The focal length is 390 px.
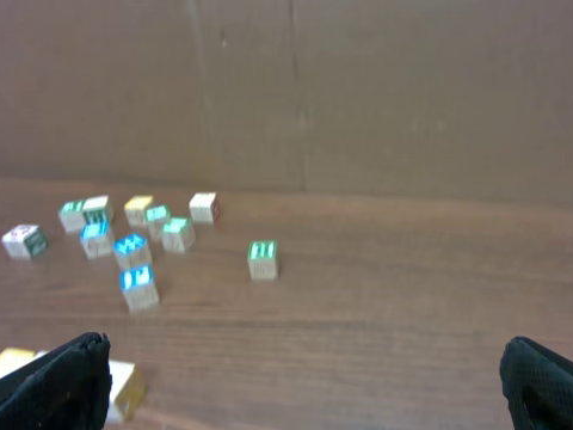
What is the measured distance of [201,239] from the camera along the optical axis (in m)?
0.518

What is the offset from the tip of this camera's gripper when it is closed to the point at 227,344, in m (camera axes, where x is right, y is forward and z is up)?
(-0.061, 0.265, -0.084)

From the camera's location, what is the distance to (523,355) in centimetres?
8.2

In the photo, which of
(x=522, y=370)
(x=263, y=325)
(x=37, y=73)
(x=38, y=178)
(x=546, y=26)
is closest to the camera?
(x=522, y=370)

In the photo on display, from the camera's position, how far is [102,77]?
0.615 meters

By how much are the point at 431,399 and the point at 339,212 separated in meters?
0.299

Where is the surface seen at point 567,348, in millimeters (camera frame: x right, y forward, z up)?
(240, 311, -114)

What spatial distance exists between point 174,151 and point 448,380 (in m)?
0.519

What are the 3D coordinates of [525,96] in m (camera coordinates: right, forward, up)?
(0.290, 0.445, 0.144)

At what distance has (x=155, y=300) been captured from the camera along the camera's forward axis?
41.4 centimetres

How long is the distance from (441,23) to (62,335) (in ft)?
1.713

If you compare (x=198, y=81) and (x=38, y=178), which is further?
(x=38, y=178)

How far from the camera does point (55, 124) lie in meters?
0.701

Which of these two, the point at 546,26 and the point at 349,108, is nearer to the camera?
the point at 546,26

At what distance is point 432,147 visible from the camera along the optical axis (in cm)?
50.9

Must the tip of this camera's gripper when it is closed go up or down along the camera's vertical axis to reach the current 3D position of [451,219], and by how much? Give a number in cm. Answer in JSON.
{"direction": "up", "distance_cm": 2.9}

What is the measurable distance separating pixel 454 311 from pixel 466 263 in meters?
0.080

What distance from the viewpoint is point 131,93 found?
613 millimetres

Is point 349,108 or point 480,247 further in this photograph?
point 349,108

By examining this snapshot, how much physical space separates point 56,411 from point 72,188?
70.8cm

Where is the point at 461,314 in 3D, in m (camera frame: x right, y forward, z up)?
(0.167, 0.357, -0.095)

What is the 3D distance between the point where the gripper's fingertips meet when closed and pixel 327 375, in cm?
24.5

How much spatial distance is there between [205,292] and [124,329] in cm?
8.4

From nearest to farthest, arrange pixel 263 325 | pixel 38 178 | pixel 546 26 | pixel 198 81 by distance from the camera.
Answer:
pixel 263 325 → pixel 546 26 → pixel 198 81 → pixel 38 178

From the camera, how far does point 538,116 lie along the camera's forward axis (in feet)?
1.486

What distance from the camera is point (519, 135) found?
471 millimetres

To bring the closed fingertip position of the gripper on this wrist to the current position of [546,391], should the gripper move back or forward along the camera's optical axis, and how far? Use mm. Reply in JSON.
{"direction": "back", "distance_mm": 21}
